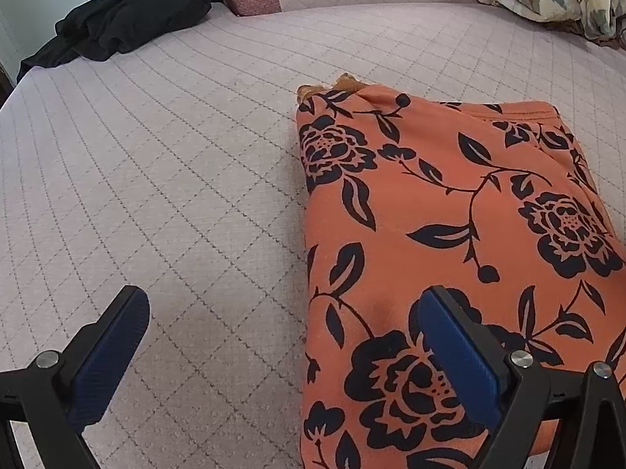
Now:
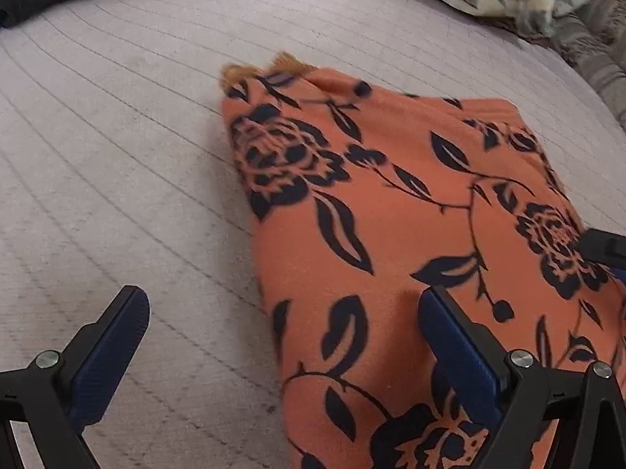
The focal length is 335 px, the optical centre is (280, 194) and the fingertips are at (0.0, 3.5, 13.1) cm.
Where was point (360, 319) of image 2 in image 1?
[359, 259]
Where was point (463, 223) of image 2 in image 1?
[465, 202]
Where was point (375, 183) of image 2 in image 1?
[397, 171]
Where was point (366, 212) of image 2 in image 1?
[381, 189]
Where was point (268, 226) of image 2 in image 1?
[312, 198]
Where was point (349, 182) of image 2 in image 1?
[375, 170]
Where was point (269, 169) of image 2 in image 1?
[319, 160]
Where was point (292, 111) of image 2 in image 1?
[344, 120]
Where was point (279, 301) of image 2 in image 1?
[312, 246]
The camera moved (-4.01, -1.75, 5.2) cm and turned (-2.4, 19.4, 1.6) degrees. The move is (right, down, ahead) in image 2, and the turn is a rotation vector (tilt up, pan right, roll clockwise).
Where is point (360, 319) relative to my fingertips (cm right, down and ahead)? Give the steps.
Match in image 1: (359, 259)
Lens distortion: small
With the camera's turn undone = (359, 259) rotated by (2.4, -19.4, -1.6) degrees = (245, 243)
Disparity in x = 245 − 360 = -115 px
Pixels from centre = 245 − 280 = -35 px
Depth = (focal length × move right − pixels from centre × move ahead) / disparity = (335 × (-4.01) − (-35) × 5.2) / (-115) = (-1343.35 − (-182)) / (-115) = -1161.35 / (-115) = 10.1 cm
Right of the camera ≈ 2.6 cm
Down from the camera ≈ 4.1 cm
Offset = (right, down, depth) − fingertips = (2.6, 4.1, 10.1) − (0.0, 3.5, 13.1) = (2.6, 0.6, -3.0) cm
Between the fingers? maybe
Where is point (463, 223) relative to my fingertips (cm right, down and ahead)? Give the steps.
Match in image 1: (465, 202)
Lens distortion: large, but it mostly cancels out here
With the camera's turn undone = (465, 202) rotated by (2.4, -19.4, -1.6) degrees = (336, 185)
Disparity in x = 336 − 463 = -127 px
Pixels from centre = 336 − 280 = 56 px
Depth = (focal length × move right − pixels from centre × move ahead) / disparity = (335 × (-4.01) − 56 × 5.2) / (-127) = (-1343.35 − 291.2) / (-127) = -1634.55 / (-127) = 12.9 cm
Right of the camera ≈ 7.9 cm
Down from the camera ≈ 1.2 cm
Offset = (right, down, depth) − fingertips = (7.9, 1.2, 12.9) − (0.0, 3.5, 13.1) = (7.9, -2.3, -0.2) cm
Between the fingers? no
